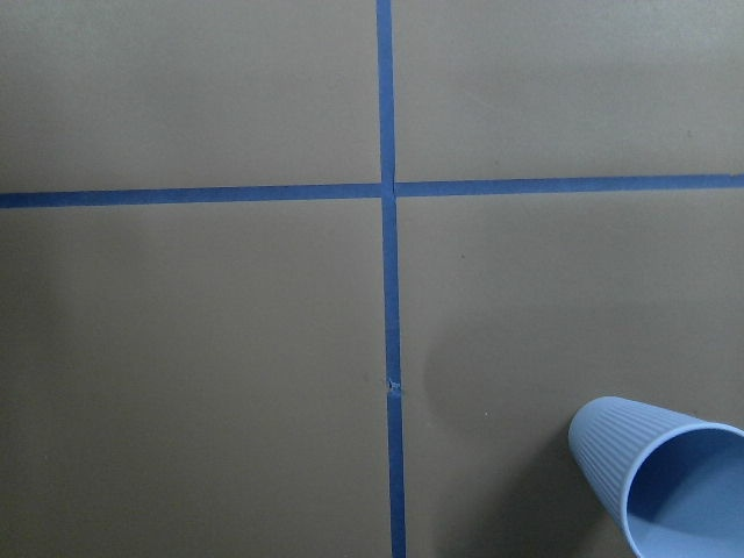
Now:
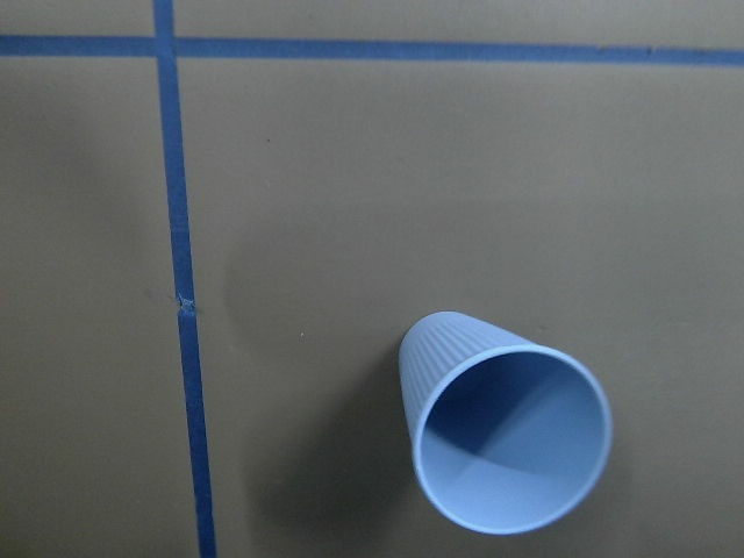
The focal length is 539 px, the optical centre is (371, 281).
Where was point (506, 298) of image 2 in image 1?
[661, 384]
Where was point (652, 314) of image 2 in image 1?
out of view
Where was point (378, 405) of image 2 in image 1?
[550, 477]
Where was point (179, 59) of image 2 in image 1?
[398, 198]
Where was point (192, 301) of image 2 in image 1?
[399, 384]
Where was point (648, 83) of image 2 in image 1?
out of view
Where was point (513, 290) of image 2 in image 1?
[667, 377]
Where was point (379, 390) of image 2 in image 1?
[551, 464]
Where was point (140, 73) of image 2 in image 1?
[369, 209]
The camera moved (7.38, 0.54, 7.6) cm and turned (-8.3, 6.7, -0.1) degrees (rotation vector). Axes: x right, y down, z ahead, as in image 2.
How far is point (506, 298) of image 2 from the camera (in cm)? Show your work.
Match in image 1: (661, 384)
Lens distortion: small
With the camera's turn undone = (661, 384) rotated by (8.3, -6.7, 0.1) degrees = (580, 302)
Disparity in x = 580 − 506 = 74 px
Pixels from centre = 580 − 371 = 209 px
Depth = (focal length × move right − pixels from centre × move ahead) ÷ disparity = (539 × 7.38 − 209 × 7.6) ÷ 74 = (3977.82 − 1588.4) ÷ 74 = 2389.42 ÷ 74 = 32.3 cm
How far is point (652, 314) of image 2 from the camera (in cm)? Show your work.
Match in image 1: out of view, so can't triangulate
Estimated depth ≈ 33.8 cm
